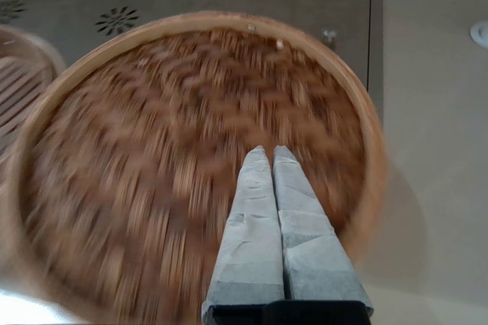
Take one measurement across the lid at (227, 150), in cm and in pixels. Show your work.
True span ≈ 26.4 cm
Endpoints: (6, 242), (367, 93)
Apparent span = √((367 - 6)² + (242 - 93)²) = 391 px
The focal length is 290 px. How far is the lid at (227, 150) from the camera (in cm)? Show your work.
Depth = focal length × true span / apparent span = 290 × 26.4 / 391 = 19.6 cm
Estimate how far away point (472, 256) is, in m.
0.311
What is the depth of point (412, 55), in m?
0.461
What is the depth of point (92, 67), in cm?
25.5
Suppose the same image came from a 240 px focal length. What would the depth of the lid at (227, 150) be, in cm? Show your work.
Depth = focal length × true span / apparent span = 240 × 26.4 / 391 = 16.2 cm
